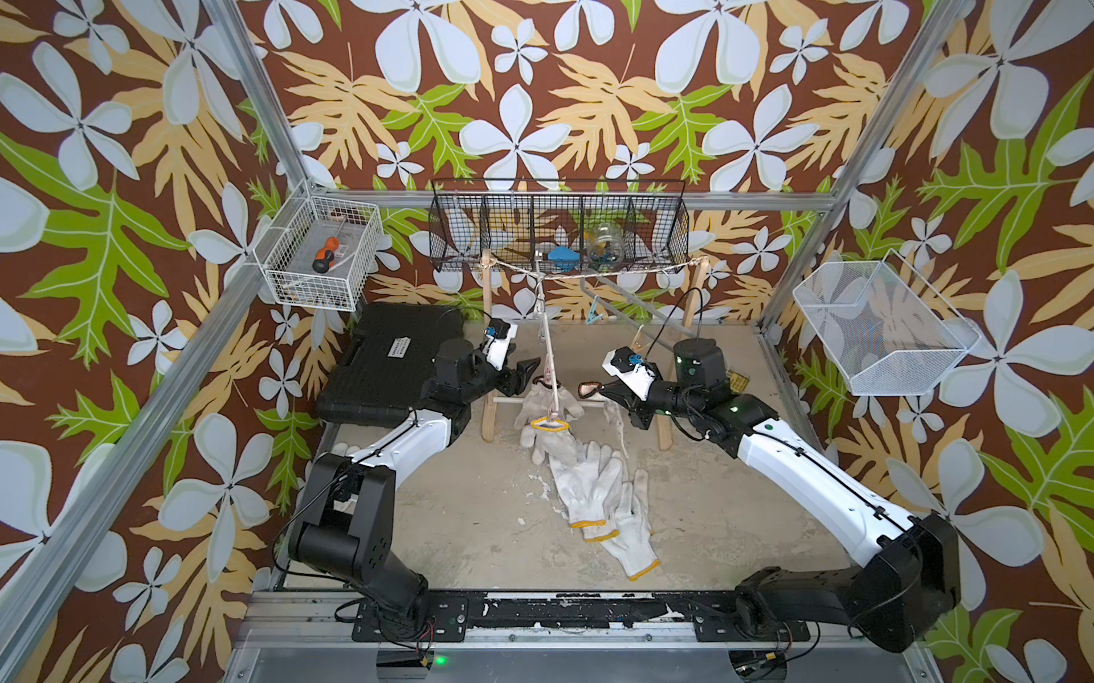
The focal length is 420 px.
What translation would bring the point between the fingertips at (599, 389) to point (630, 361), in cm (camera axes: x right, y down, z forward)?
3.1, -5.1, -12.3
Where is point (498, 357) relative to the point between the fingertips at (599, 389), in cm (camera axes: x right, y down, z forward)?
-18.7, -5.9, 0.7
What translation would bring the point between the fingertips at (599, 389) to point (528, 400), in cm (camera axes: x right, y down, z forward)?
-13.7, 3.4, 14.3
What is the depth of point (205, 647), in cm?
66.5
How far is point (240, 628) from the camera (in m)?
0.75
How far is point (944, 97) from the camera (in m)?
0.72
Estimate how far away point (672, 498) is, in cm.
90.8
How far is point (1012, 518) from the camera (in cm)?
58.9
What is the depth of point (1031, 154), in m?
0.58
